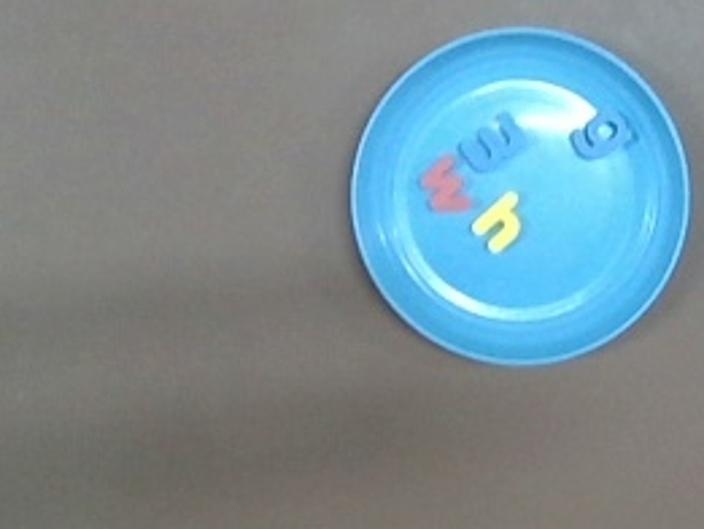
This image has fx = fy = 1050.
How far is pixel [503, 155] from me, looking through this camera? 61.5 centimetres
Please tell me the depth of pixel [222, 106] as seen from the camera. 64.3 centimetres
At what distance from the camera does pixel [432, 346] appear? 64.5 centimetres
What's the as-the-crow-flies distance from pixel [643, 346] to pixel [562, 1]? 21.5 centimetres
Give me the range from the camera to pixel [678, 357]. 62.3 centimetres
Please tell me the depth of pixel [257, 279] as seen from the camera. 65.5 centimetres
